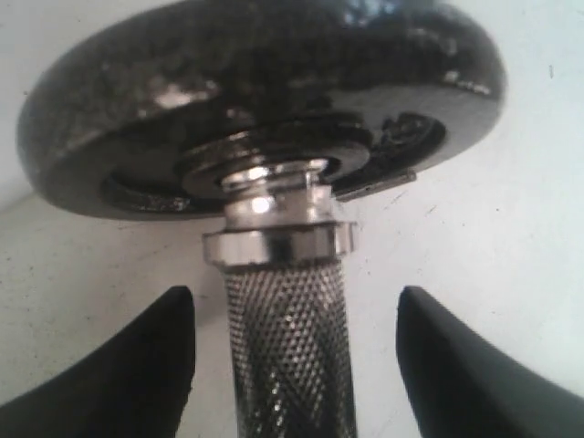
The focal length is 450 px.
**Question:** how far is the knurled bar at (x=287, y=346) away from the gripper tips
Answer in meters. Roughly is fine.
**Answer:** 0.04 meters

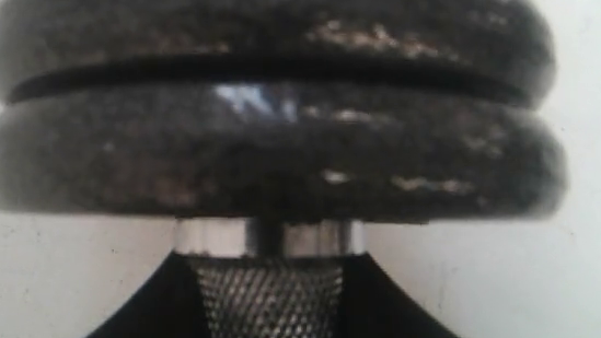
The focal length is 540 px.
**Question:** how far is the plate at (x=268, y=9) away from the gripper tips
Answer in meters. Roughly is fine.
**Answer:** 0.07 meters

